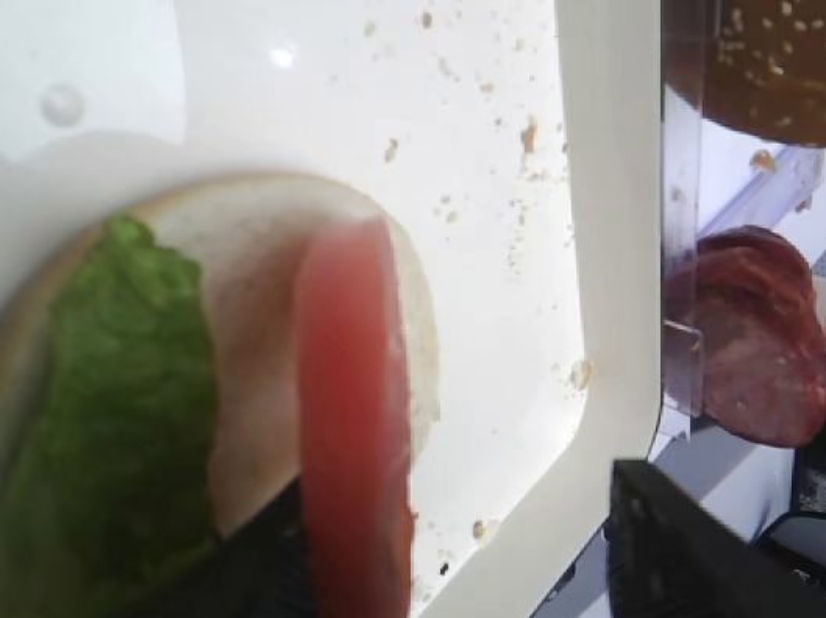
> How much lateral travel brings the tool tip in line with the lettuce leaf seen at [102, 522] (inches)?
2.2 to the left
